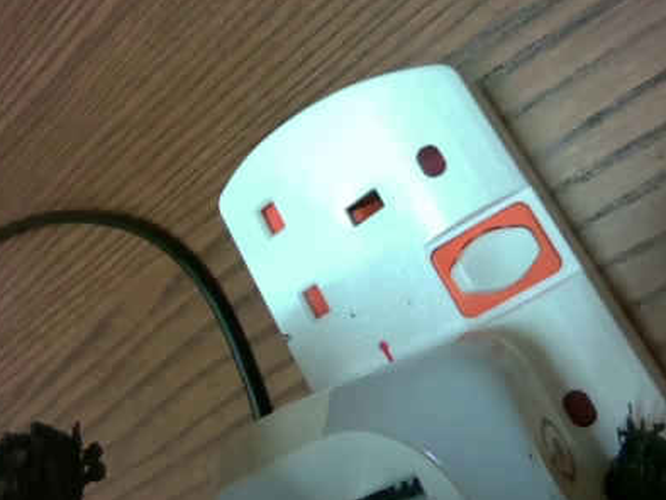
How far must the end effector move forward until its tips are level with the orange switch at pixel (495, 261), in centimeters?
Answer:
2.5 centimeters.
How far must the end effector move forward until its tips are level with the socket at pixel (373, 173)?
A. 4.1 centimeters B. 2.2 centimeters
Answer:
A
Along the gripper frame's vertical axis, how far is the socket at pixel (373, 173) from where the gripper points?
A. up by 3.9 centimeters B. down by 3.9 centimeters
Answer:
A
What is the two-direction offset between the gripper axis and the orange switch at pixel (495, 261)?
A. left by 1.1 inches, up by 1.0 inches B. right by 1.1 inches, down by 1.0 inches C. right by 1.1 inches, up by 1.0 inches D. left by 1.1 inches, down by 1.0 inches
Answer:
C
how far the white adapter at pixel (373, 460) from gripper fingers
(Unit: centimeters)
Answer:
1.4 centimeters.
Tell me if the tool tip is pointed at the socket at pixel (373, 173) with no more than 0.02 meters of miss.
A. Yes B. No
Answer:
B
